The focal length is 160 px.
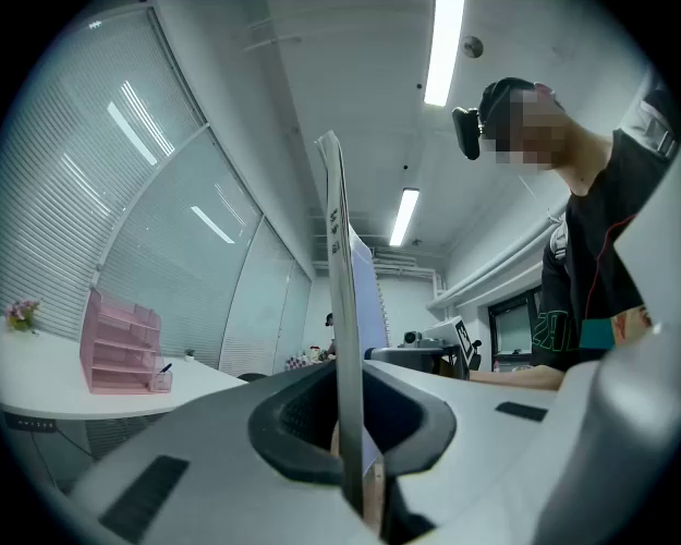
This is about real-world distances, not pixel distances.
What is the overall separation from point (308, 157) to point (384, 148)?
1045mm

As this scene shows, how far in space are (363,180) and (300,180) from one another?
3.468ft

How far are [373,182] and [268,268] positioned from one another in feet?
6.62

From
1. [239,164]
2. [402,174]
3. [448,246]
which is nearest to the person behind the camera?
[239,164]

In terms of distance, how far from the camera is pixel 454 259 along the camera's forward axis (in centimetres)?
315.0

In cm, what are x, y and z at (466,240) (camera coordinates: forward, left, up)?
(276.0, -249.9, 64.7)

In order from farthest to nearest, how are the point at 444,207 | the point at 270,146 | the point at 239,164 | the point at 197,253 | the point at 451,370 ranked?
1. the point at 444,207
2. the point at 270,146
3. the point at 239,164
4. the point at 197,253
5. the point at 451,370

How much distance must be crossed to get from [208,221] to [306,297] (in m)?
2.64

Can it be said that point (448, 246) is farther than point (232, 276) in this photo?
Yes

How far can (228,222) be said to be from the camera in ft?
4.17

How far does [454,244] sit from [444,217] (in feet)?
2.89

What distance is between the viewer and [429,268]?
3.43 metres

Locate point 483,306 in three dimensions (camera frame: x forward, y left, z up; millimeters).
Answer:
(2472, -2672, -636)

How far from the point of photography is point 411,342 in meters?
0.23

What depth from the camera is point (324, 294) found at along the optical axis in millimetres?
3787

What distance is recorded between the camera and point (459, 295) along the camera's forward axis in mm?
2602

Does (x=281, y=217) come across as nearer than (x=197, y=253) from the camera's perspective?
No

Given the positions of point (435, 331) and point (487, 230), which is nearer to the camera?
point (435, 331)

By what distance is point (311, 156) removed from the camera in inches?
80.49

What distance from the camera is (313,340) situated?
130.16 inches

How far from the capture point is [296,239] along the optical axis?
2.76m

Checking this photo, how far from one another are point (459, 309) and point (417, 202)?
7.751 ft

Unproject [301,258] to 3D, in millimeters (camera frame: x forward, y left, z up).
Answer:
(3027, 734, 256)
